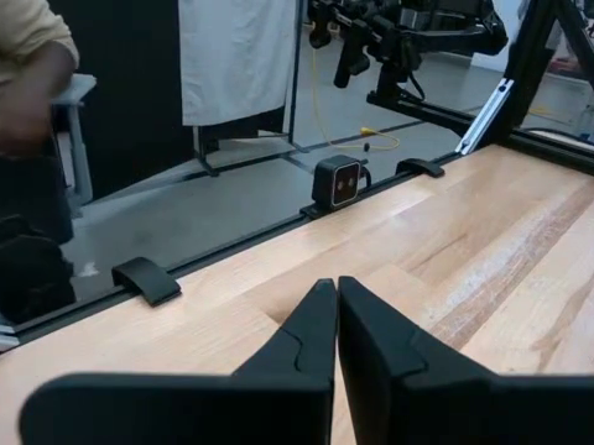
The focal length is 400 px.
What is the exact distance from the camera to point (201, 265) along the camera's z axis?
0.33 meters

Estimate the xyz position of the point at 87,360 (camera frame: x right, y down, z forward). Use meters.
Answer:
(-0.126, 0.083, 0.236)

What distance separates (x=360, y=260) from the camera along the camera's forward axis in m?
0.35

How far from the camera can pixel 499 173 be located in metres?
0.58

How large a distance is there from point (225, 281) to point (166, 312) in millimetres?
52

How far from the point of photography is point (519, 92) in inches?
25.84

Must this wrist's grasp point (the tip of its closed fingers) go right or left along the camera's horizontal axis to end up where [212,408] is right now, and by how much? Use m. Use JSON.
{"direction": "left", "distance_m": 0.017}

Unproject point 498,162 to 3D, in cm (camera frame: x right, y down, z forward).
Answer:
(30.9, -9.2, 61.9)

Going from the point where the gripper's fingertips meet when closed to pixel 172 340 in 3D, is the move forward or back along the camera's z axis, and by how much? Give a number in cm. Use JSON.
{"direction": "forward", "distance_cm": 14.7}

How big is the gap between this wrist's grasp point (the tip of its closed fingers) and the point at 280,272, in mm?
222

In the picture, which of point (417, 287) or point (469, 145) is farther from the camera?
point (469, 145)

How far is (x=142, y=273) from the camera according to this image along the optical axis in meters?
0.30

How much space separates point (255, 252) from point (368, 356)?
0.28 metres

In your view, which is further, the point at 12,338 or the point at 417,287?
the point at 417,287

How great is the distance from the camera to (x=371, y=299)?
90mm

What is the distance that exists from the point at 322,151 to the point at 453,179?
228.0 centimetres

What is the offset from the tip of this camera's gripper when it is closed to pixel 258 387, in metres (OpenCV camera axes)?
(-0.013, -0.005, -0.075)

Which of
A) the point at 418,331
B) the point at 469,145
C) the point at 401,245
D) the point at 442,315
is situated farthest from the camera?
the point at 469,145

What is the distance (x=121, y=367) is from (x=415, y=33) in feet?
2.52

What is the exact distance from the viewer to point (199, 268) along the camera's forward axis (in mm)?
320

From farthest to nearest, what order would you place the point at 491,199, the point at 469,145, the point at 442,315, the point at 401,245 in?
the point at 469,145, the point at 491,199, the point at 401,245, the point at 442,315

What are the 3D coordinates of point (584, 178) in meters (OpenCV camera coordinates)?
(0.430, -0.066, 0.600)

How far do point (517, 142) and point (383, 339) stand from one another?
726mm

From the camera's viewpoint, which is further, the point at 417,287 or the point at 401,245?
the point at 401,245

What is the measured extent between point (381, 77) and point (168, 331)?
71.7 cm

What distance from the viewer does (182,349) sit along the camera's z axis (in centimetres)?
25.1

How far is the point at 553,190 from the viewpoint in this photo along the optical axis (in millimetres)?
545
